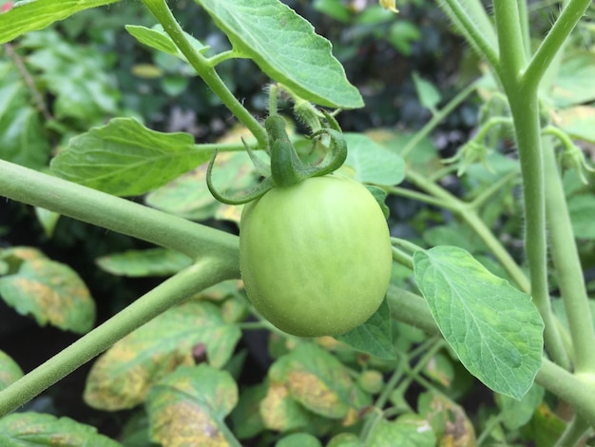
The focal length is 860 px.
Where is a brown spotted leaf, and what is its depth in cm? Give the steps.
Location: (159, 354)
Edges: (85, 396), (221, 318)
Span in pixels = sqrt((221 - 85)^2 + (396 - 318)^2) = 157 px
Real span: about 6.4 cm
Depth = focal length * real span / span in pixels = 860 * 6.4 / 157 = 35.1 cm
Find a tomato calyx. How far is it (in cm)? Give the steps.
Location: (286, 159)
Edges: (209, 190), (342, 136)
Span in pixels = sqrt((342 - 209)^2 + (190 - 136)^2) = 144 px
Real span: about 3.7 cm
Depth = focal length * real span / span in pixels = 860 * 3.7 / 144 = 22.1 cm
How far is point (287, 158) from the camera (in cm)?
21.5
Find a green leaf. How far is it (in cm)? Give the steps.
Location: (127, 158)
Edges: (51, 162), (209, 152)
Span in pixels = sqrt((209 - 51)^2 + (162 - 152)^2) = 158 px
Real span: about 4.8 cm
Depth = focal length * real span / span in pixels = 860 * 4.8 / 158 = 26.1 cm
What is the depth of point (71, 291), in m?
0.355
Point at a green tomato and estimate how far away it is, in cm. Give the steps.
Location: (316, 255)
Edges: (316, 177), (316, 335)
Span in pixels = 335 - 177 = 158 px
Real span: about 3.9 cm
Depth = focal length * real span / span in pixels = 860 * 3.9 / 158 = 21.2 cm
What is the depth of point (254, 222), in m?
0.216
